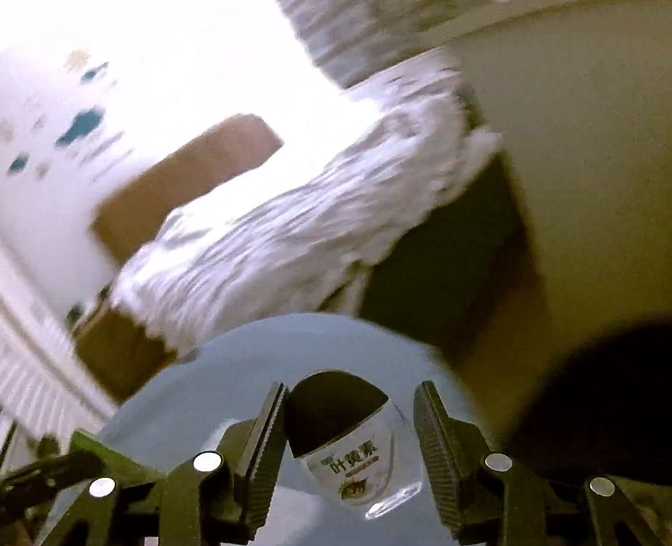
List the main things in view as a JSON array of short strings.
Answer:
["bed", "white bedding", "headboard", "wall decorations", "light blue round surface", "clear container with a dark top", "gripper jaws"]
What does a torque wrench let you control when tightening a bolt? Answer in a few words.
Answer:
How much torque is applied
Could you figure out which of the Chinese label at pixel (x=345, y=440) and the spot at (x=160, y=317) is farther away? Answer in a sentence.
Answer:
It would be the spot at (x=160, y=317).
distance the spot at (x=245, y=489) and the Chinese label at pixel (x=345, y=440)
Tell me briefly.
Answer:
Roughly 0.044 m.
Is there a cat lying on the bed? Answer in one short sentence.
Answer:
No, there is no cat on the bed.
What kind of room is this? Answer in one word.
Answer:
Bedroom
